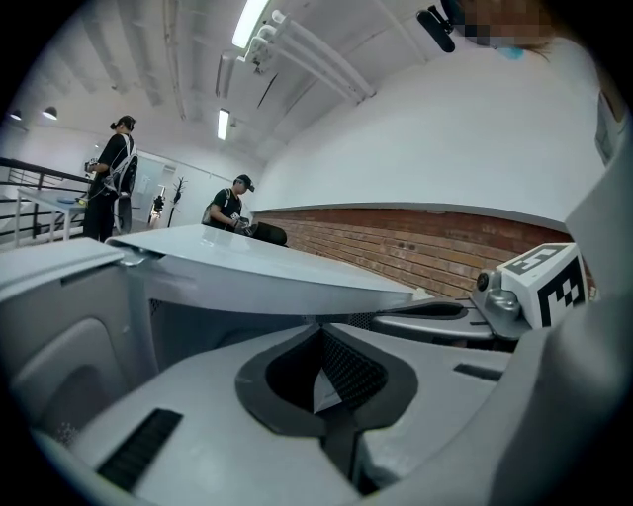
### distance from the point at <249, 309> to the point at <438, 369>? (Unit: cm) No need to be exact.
Estimated: 12cm.

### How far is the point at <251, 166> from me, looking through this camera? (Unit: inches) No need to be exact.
Its depth is about 155in.

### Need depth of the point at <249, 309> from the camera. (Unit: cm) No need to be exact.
About 10cm from the camera.

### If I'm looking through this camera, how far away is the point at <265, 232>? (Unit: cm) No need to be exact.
Roughly 134cm from the viewpoint.

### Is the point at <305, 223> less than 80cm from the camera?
No.

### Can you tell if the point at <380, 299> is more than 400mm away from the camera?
No.

